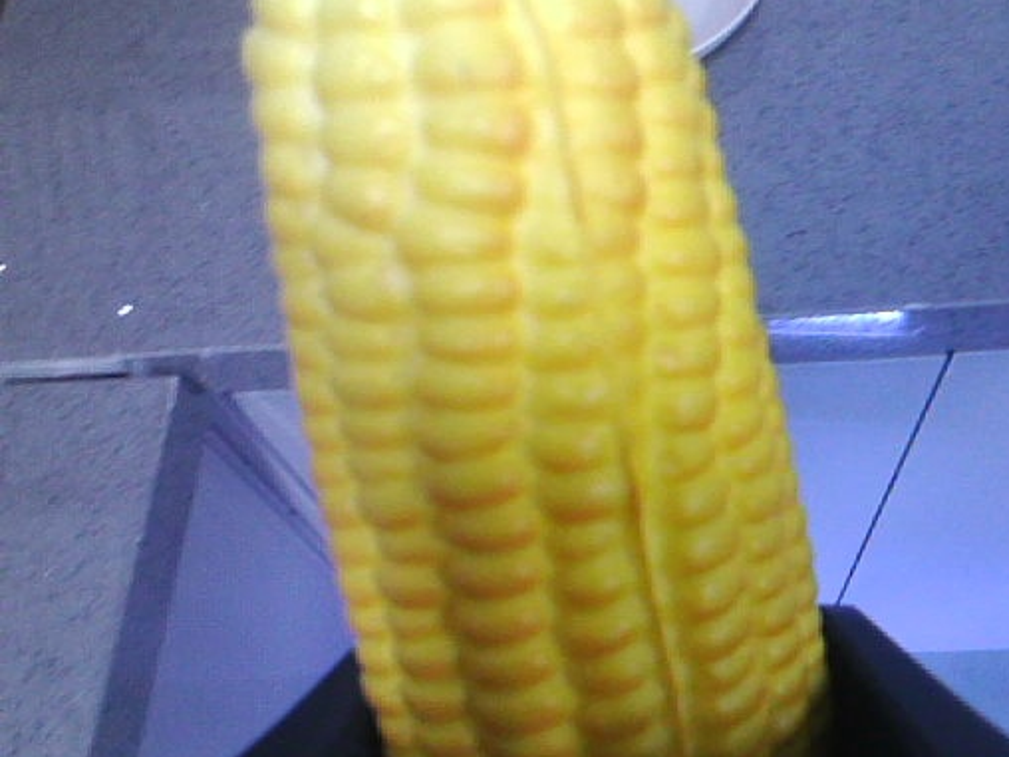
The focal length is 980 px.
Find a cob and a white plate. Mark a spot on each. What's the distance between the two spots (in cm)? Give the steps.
Cob: at (545, 422), depth ≈ 8.1 cm
White plate: at (712, 34), depth ≈ 52.1 cm
Offset in the image plane ≈ 22.0 cm
Depth offset = 52.1 - 8.1 = 44.0 cm
Straight-line distance = √(offset in the image plane² + depth offset²) = √(22.0² + 44.0²) = 49.2 cm
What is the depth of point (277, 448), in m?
0.568
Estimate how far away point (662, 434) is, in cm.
8.4
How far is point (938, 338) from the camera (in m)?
0.493
